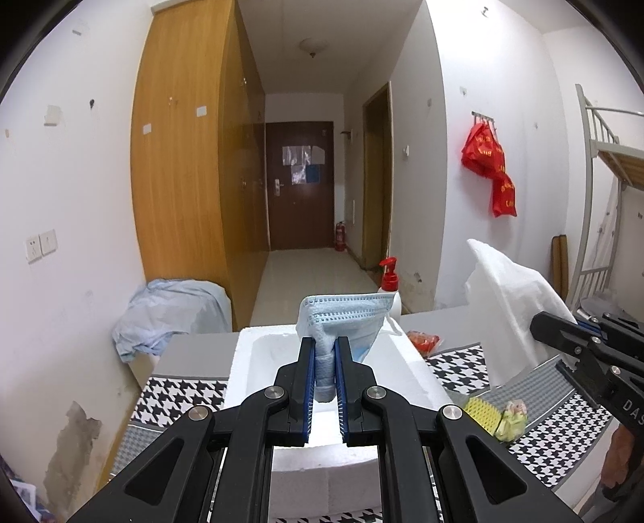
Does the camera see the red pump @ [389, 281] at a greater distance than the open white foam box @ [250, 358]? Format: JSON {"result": true}
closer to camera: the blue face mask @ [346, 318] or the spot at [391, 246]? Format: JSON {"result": "blue face mask @ [346, 318]"}
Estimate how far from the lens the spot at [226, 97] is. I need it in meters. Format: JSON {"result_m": 1.108}
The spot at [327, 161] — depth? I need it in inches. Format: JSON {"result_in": 137.9}
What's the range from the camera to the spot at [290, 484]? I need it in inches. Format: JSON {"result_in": 4.9}
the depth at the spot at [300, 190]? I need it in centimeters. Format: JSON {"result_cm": 362.2}
